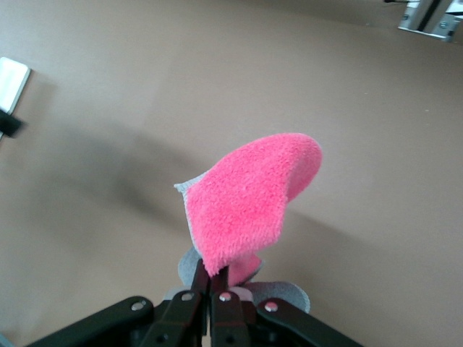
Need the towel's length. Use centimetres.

around 9.3 cm

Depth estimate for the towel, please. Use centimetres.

around 15.4 cm

